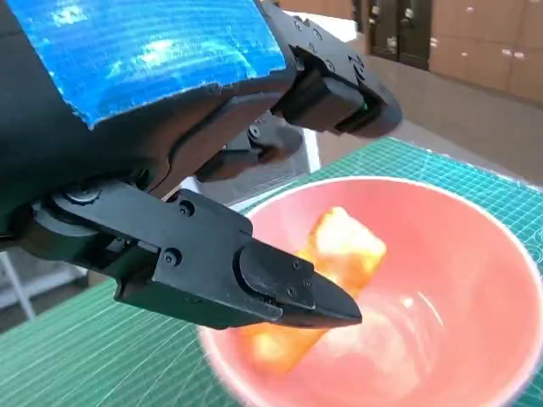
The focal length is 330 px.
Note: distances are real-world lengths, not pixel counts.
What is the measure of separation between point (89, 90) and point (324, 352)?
0.827ft

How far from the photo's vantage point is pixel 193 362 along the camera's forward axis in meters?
0.28

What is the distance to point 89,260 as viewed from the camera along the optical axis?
71 mm

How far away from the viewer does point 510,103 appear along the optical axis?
5.972 feet

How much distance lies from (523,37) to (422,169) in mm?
1879

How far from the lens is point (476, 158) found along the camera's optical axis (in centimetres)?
149.4

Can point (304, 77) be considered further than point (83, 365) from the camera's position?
No

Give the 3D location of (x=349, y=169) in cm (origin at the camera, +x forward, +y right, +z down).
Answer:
(46.9, 11.2, -5.2)

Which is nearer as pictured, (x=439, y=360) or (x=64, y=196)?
(x=64, y=196)

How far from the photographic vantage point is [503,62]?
6.070 ft

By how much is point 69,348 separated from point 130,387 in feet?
0.30

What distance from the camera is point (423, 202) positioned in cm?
25.8

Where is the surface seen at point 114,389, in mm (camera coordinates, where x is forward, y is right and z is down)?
(275, -130, 154)

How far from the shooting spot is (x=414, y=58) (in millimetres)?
2552

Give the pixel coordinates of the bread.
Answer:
(344, 250)

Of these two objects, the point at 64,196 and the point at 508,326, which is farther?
the point at 508,326

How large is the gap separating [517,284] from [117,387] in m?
0.30

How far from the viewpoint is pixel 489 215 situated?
21.2 centimetres
